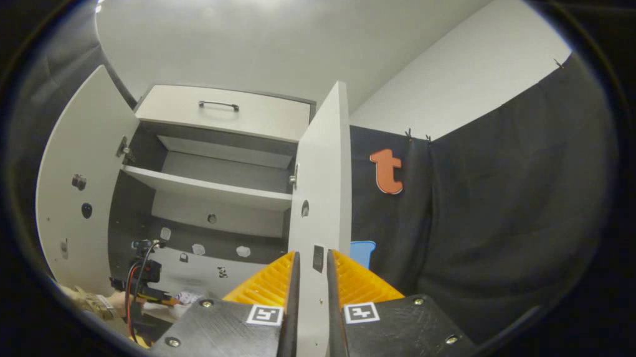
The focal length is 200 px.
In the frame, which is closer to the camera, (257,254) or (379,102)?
(257,254)

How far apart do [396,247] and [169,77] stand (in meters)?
2.72

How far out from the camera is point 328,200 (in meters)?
0.23

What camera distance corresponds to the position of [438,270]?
2.326ft

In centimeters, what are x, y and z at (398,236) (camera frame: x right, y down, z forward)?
(36.3, 30.0, 81.4)

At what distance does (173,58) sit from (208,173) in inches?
72.97

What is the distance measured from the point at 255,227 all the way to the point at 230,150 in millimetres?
293

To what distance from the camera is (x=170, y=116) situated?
0.38m

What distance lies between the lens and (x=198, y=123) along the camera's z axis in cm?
40.5

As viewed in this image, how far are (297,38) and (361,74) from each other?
29.83 inches

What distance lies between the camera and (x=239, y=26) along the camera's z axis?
1.11m

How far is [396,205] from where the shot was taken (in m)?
0.87

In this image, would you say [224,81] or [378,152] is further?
[224,81]

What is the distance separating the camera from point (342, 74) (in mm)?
1729

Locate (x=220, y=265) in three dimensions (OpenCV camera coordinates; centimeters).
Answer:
(-31.1, 32.7, 54.1)

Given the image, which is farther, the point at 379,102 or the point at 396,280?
the point at 379,102

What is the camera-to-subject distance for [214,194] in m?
0.47

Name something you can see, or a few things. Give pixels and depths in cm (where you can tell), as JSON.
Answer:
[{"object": "shelf", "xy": [210, 185], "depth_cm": 39.9}, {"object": "drawer", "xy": [223, 111], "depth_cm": 43.6}, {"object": "held shoe", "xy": [185, 298]}]
